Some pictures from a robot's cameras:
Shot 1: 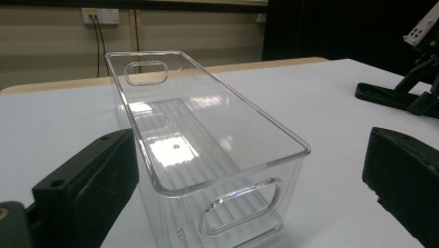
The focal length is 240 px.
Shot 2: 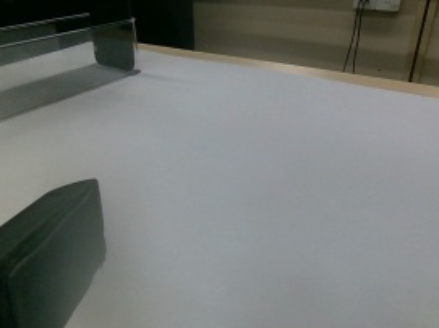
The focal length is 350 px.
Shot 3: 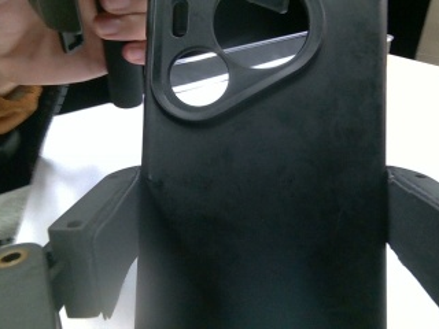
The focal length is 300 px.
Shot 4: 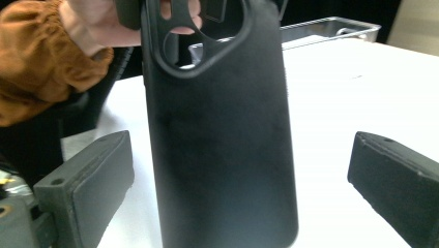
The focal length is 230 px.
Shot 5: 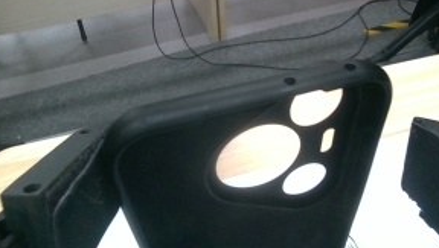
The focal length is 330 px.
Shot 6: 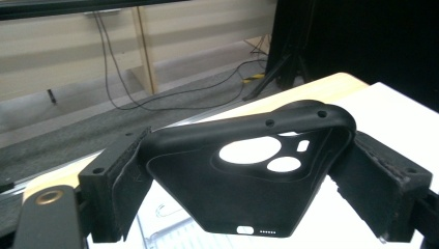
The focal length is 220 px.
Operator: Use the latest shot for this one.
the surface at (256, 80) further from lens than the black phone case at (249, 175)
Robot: yes
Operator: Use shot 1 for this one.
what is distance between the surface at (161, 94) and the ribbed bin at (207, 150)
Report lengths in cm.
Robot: 13.6
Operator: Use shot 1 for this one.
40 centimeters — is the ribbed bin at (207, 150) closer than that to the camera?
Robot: yes
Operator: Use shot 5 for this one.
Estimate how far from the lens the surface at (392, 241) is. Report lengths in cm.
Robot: 21.8
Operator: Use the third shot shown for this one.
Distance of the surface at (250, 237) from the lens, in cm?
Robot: 8.0
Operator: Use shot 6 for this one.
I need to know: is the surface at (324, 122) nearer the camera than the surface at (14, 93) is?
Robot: yes
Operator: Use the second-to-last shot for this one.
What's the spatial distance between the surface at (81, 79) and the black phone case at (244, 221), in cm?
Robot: 150.7
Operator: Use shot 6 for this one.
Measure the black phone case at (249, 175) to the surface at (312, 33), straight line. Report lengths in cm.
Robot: 159.0
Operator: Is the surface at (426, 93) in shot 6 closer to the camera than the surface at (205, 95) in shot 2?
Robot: no
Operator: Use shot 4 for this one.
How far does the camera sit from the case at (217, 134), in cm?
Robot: 9.8
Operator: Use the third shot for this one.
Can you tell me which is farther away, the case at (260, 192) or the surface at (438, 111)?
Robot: surface at (438, 111)
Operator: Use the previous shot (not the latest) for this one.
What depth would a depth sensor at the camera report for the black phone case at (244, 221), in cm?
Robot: 10.1
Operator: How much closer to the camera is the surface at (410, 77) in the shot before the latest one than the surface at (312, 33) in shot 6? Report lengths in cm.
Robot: 108.9
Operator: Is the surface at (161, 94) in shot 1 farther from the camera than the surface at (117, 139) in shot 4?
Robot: yes
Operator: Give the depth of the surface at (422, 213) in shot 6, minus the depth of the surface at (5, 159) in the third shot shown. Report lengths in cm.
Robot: -33.9
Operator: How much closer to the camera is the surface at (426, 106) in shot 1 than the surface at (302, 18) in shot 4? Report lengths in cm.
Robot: 65.0
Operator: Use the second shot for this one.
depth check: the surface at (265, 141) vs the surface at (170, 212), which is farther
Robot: surface at (265, 141)
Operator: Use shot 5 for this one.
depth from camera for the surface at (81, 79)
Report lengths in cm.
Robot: 146.0
